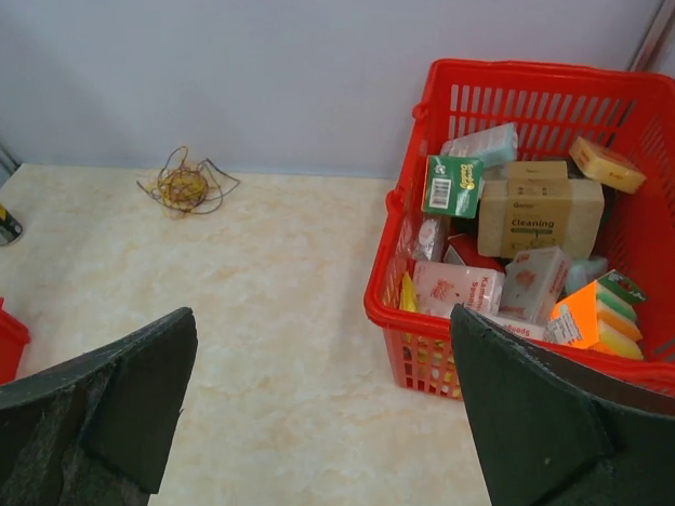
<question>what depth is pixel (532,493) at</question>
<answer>9.0cm</answer>
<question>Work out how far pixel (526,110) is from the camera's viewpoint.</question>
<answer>62.9cm</answer>
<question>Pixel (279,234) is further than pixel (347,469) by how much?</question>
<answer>24.4cm</answer>
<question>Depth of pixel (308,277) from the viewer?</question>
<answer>68.7cm</answer>
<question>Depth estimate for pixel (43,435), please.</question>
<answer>6.7cm</answer>
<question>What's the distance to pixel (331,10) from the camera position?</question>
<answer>60.9cm</answer>
